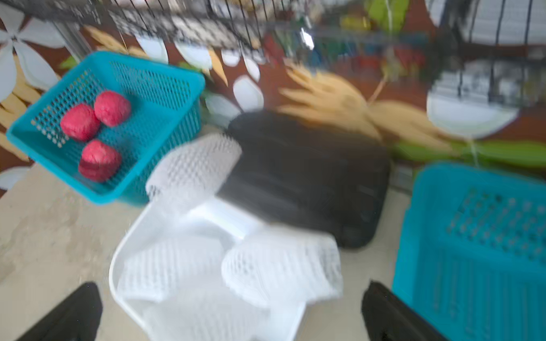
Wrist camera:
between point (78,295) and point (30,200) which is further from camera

It would be point (30,200).

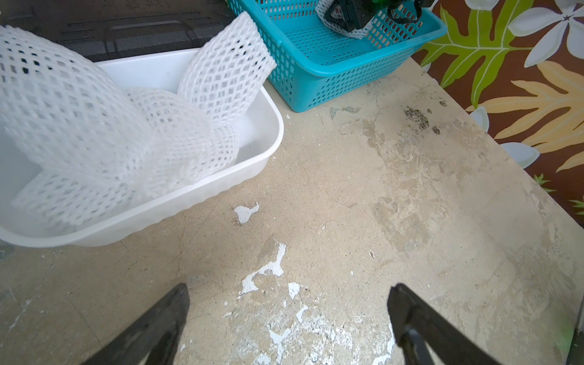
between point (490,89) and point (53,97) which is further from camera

It would be point (490,89).

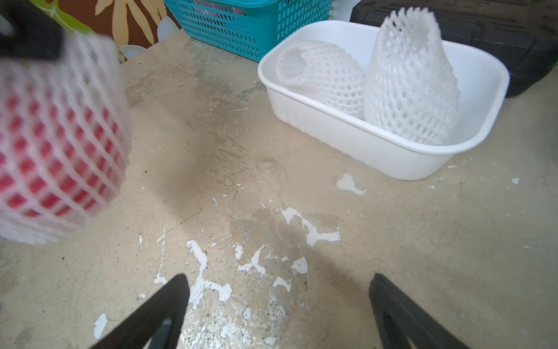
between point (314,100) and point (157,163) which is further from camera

It would be point (157,163).

